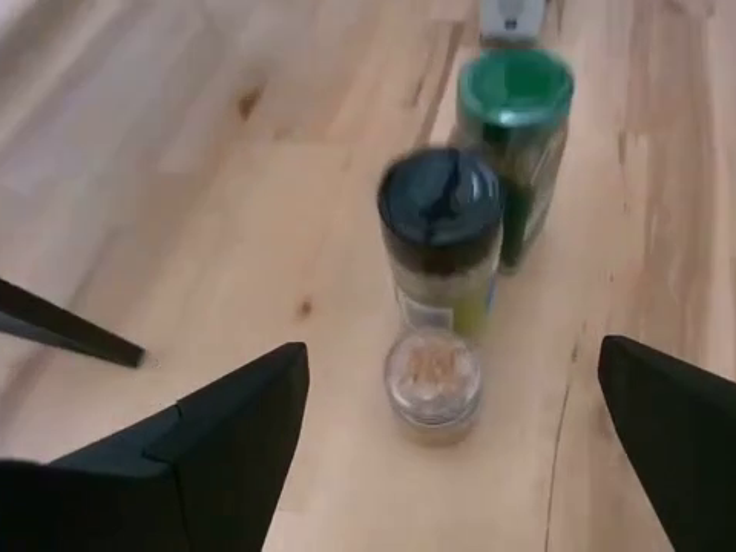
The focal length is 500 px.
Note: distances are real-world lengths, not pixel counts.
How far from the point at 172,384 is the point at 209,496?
0.212 meters

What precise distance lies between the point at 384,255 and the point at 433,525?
5.54 inches

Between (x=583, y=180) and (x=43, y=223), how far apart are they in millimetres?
341

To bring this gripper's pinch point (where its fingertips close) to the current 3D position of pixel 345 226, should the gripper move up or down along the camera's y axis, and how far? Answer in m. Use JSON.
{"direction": "up", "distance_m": 0.050}

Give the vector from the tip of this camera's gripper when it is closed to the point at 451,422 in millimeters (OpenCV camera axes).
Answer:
(14, 37, 85)

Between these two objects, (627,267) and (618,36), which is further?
(618,36)

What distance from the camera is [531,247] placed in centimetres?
26.2

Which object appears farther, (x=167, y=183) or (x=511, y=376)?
(x=167, y=183)

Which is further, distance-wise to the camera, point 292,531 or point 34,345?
point 34,345

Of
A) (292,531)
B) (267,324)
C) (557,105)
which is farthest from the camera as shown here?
(267,324)

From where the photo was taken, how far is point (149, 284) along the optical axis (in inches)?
11.76

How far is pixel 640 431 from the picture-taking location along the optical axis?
0.283ft

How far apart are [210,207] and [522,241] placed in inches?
7.64

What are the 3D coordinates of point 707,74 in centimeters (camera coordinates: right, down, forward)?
(22.8, -13.5, 31.3)

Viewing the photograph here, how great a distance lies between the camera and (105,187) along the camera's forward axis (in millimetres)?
344

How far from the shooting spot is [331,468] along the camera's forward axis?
231 millimetres

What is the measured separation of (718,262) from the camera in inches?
9.76

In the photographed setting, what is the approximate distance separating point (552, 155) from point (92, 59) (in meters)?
0.389

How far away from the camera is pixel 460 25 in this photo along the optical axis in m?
0.374

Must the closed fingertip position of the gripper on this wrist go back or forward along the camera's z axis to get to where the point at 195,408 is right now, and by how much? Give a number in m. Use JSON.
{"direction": "back", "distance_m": 0.031}

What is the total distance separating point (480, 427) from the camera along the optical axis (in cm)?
22.8

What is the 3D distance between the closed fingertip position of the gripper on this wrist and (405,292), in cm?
9.1

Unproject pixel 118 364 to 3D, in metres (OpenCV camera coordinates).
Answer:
(-0.131, 0.047, 0.272)

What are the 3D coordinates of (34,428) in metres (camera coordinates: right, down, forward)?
(-0.168, 0.078, 0.264)

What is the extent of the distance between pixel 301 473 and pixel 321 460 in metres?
0.010

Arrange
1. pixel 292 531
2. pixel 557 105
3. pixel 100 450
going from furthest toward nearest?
pixel 292 531 → pixel 557 105 → pixel 100 450

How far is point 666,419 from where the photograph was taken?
78mm
